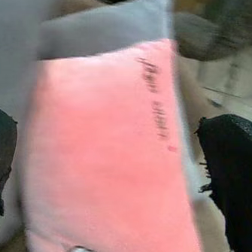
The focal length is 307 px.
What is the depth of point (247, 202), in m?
0.08
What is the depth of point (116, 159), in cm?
41.7
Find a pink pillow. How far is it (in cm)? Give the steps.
Location: (114, 143)
Edges: (25, 183), (182, 159)
Size in the image = sqrt((182 - 25)**2 + (183 - 159)**2) = 159 px
True size ~ 23.5 cm
Depth = focal length * true size / size in the image = 307 * 23.5 / 159 = 45.4 cm
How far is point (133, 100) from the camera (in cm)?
44.1
